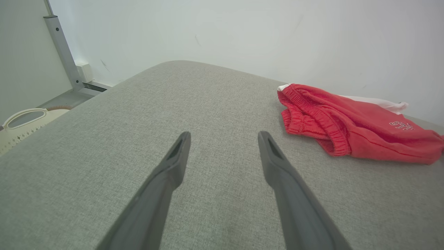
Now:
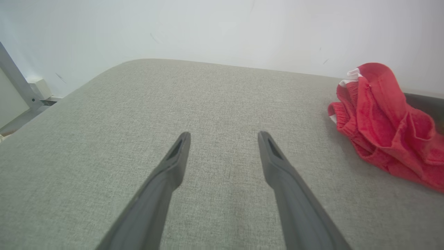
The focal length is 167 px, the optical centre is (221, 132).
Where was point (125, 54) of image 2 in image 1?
[167, 52]
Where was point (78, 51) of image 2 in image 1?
[126, 44]
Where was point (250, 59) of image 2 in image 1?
[287, 75]
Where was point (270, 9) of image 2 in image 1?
[317, 29]
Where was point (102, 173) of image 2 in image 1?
[152, 165]
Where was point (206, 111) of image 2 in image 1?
[250, 122]
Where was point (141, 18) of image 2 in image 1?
[189, 22]
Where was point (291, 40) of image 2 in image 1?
[333, 62]
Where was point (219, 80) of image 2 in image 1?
[261, 93]
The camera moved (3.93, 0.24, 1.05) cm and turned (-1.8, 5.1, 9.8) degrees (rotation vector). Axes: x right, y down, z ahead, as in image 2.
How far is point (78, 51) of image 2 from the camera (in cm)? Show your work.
Match in image 1: (126, 44)
Lens distortion: too large to triangulate
Depth by eye ≈ 60.3 cm
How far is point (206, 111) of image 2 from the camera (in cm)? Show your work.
Match in image 1: (250, 122)
Lens distortion: small
Without the rotation = (250, 122) rotated by (1.8, -5.1, -9.8) degrees = (232, 113)
Disparity in x = 232 − 206 = 26 px
Pixels from centre = 232 − 221 = 11 px
Depth = (focal length × move right − pixels from centre × move ahead) / disparity = (167 × 3.93 − 11 × 1.05) / 26 = (656.31 − 11.55) / 26 = 644.76 / 26 = 24.8 cm
